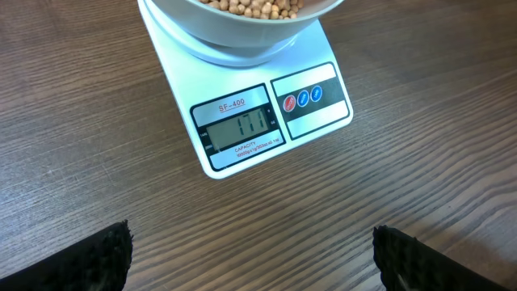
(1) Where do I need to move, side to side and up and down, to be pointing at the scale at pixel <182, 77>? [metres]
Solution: I'd say 0.060 m left and 0.031 m up.
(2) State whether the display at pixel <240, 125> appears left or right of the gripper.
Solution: I'd say left.
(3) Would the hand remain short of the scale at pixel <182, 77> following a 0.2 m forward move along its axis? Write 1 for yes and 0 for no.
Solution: 0
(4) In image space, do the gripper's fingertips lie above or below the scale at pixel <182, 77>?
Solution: The gripper's fingertips appear below the scale at pixel <182, 77> in the 2D image.
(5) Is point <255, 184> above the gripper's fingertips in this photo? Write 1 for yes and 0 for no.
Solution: 1.
